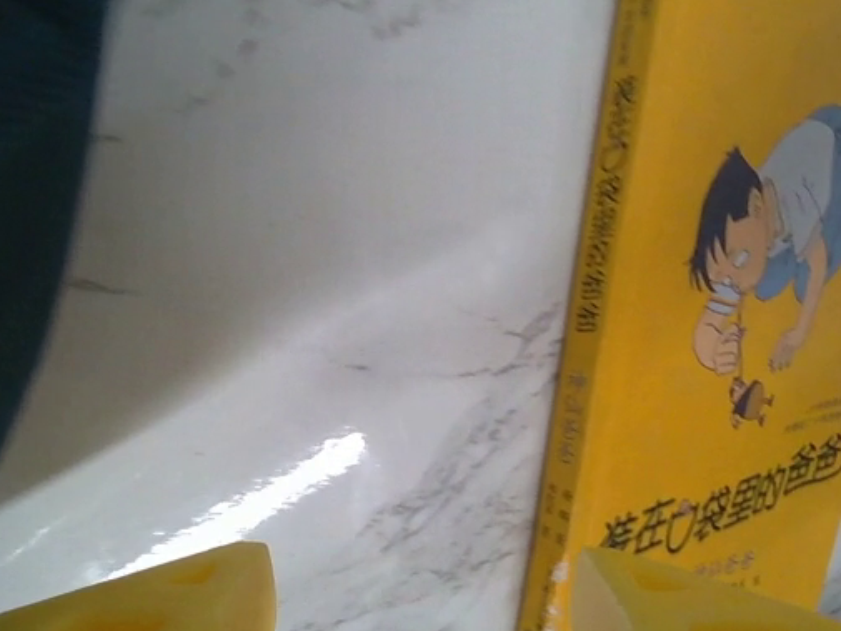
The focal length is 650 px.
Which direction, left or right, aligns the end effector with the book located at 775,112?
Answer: Right.
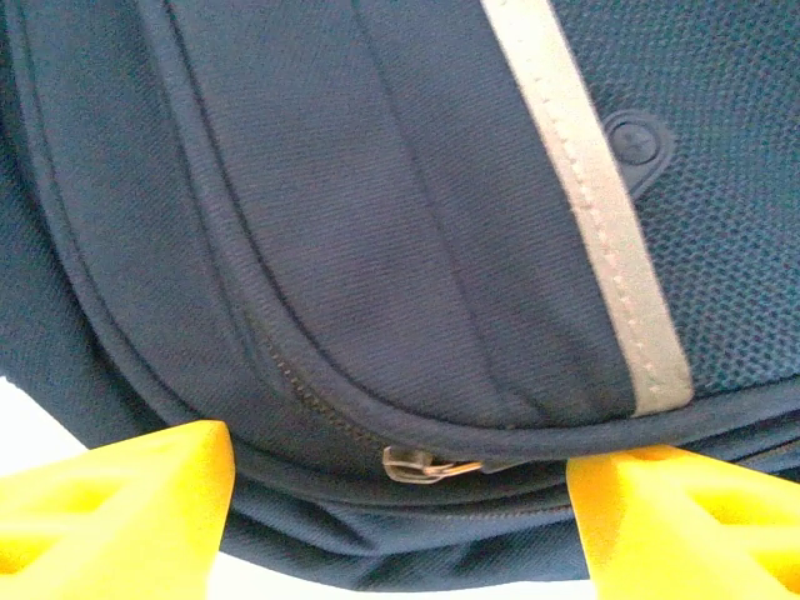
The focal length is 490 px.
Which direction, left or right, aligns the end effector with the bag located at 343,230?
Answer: Left.
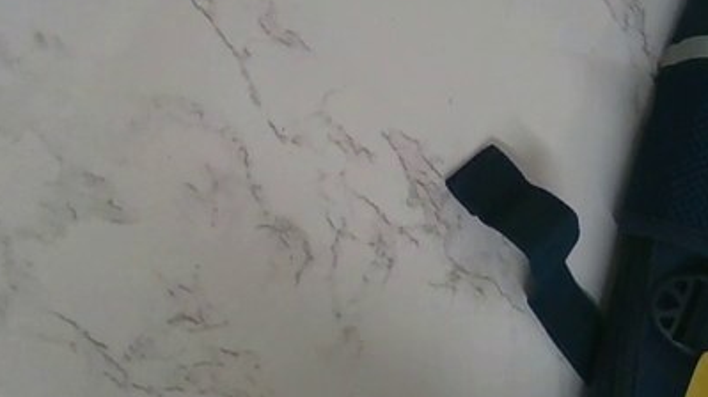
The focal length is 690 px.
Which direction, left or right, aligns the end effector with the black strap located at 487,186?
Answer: Right.
